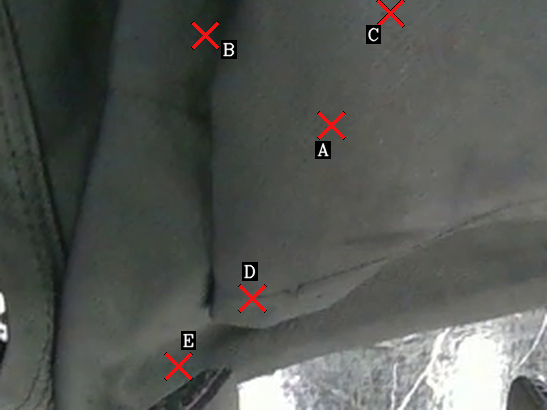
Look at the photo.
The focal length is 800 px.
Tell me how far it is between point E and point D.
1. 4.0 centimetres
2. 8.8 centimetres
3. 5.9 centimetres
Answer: 1
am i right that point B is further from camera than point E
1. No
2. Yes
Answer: 1
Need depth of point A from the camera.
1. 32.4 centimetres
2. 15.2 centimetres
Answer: 2
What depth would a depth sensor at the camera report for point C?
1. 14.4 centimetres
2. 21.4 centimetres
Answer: 1
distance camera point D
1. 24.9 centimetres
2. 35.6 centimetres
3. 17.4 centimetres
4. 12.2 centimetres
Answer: 3
